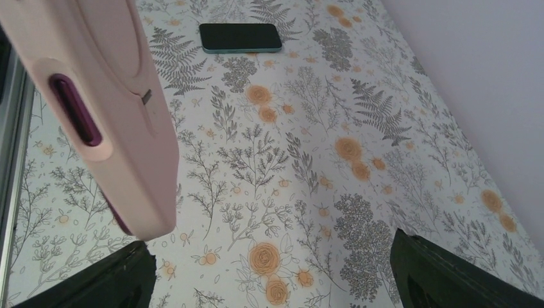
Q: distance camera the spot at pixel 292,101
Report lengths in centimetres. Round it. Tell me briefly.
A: From the viewpoint of this photo, the spot at pixel 292,101 is 47 centimetres away.
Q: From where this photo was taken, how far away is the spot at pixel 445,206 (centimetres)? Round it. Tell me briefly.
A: The spot at pixel 445,206 sits 44 centimetres from the camera.
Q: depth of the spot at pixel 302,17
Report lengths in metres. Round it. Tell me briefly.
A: The z-distance from the camera to the spot at pixel 302,17 is 0.59 metres.
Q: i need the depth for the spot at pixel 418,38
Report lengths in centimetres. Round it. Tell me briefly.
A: Seen from the camera, the spot at pixel 418,38 lies at a depth of 61 centimetres.
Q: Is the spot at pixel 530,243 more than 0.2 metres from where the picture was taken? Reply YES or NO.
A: YES
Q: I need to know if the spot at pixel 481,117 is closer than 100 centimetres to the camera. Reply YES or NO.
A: YES
